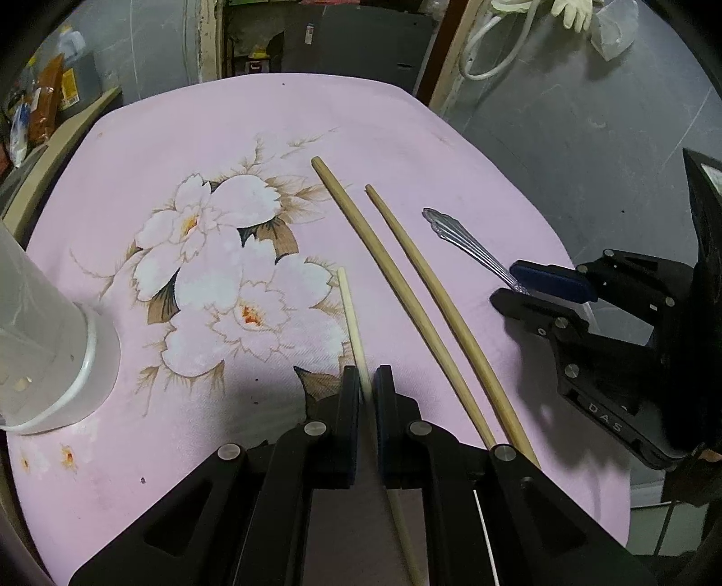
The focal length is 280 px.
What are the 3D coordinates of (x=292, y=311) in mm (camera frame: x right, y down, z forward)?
(-33, 3, 129)

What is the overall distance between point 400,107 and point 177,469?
14.80 inches

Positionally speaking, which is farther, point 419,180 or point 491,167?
point 491,167

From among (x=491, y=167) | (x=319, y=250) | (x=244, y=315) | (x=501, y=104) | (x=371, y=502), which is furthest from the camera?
(x=501, y=104)

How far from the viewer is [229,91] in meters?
0.225

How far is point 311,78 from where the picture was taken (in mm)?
270

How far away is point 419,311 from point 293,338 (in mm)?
64

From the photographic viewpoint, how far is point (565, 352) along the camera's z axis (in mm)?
106

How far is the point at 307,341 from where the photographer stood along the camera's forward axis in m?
0.124

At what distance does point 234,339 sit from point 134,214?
0.129m

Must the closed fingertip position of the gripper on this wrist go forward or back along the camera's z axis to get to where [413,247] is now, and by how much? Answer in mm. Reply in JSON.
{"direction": "forward", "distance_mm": 28}

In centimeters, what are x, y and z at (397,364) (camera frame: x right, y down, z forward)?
(1.7, 2.9, 12.9)

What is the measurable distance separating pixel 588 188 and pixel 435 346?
0.728 metres

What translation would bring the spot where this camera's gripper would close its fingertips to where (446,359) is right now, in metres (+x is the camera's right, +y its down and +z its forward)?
(0.042, -0.007, 0.001)

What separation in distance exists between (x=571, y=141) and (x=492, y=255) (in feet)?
2.243

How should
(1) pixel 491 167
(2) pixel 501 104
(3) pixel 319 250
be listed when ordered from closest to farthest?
1. (3) pixel 319 250
2. (1) pixel 491 167
3. (2) pixel 501 104

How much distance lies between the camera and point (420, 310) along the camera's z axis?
140 millimetres

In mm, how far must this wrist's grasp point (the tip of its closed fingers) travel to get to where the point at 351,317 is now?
29

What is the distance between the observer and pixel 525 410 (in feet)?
0.423

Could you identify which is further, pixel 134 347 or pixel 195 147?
pixel 195 147

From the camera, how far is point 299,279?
0.139 m

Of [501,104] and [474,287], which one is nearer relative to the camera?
[474,287]

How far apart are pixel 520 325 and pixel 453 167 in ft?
0.492

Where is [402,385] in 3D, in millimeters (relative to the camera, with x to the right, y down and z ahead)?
(18, 38, 124)

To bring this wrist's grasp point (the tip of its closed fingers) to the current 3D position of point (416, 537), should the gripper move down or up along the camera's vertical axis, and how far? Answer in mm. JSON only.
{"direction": "down", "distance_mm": 69}

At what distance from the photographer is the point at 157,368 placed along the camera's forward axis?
100 millimetres

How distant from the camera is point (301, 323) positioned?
0.419ft
